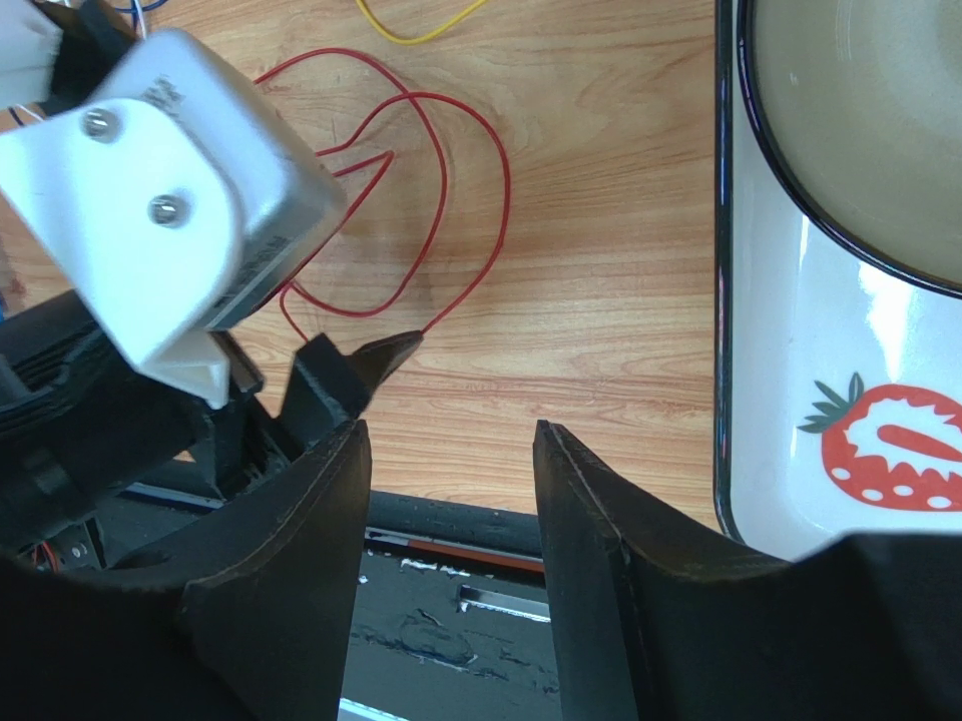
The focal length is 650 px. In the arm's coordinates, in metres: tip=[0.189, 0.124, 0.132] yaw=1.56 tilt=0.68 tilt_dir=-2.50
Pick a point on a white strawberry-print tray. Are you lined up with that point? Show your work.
White strawberry-print tray: pixel (912, 397)
Going straight down, the gripper lands at: (590, 302)
Offset right in the image ≈ 0.108 m
Offset up in the image ≈ -0.018 m
Image right, in the arm's axes = (cos(yaw), sin(yaw)) = (cos(1.56), sin(1.56)) = (0.011, 1.000)
Image up, in the arm's axes = (-sin(yaw), cos(yaw)) = (-1.000, 0.011)
Move = offset right * image right + offset up * image up = 0.108 * (0.011, 1.000) + (-0.018) * (-1.000, 0.011) = (0.019, 0.108) m
Target = tip + move = (0.189, 0.124) + (0.019, 0.108) = (0.208, 0.232) m
Length of the move = sqrt(0.019^2 + 0.108^2) = 0.110 m
Lined up (within 0.02 m)? 0.110 >= 0.02, so no
